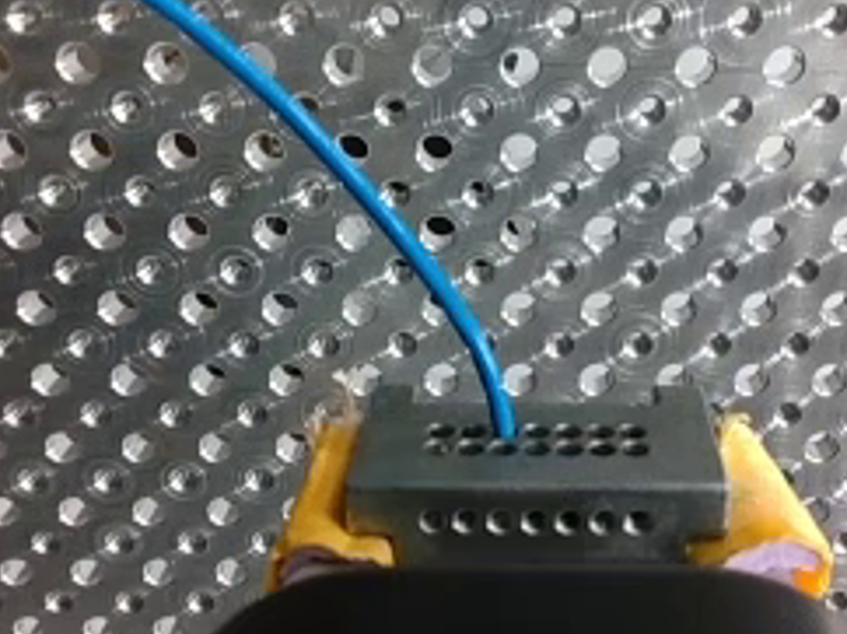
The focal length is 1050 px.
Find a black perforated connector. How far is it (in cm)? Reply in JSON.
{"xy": [600, 488], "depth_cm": 10.9}
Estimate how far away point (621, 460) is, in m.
0.113
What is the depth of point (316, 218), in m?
0.254
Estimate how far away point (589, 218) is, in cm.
25.5
